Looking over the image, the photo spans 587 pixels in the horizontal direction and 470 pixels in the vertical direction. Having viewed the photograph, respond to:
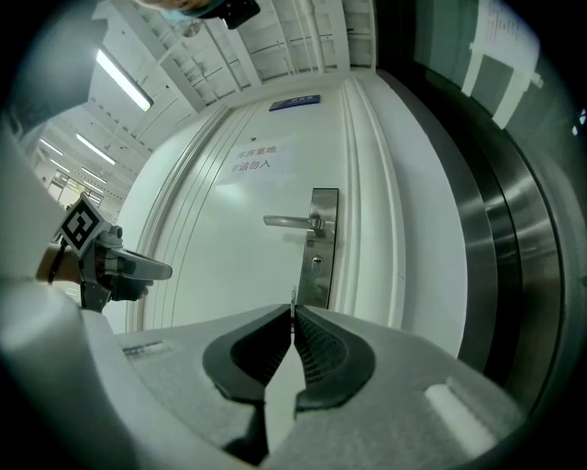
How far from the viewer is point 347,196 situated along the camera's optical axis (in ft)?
1.03

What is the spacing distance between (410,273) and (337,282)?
0.15 m

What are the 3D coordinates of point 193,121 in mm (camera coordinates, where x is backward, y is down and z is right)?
(-1058, -1230, -1106)

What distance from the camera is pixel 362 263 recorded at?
24.9 centimetres

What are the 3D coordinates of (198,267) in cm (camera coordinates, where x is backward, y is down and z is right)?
(-39.8, 11.0, -31.6)

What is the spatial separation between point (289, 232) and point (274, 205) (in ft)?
0.33

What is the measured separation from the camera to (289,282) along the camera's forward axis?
313 millimetres

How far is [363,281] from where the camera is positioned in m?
0.24

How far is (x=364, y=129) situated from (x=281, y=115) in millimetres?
473

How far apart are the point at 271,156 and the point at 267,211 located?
0.794ft

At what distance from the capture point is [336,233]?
32.0cm

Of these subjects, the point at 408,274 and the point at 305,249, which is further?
the point at 305,249

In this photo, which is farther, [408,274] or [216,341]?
[408,274]

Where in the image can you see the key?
(293,296)

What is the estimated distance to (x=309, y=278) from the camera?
29.7cm

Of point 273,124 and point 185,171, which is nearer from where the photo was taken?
point 273,124

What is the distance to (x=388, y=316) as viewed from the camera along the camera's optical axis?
0.19 metres

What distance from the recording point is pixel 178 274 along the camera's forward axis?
16.34 inches
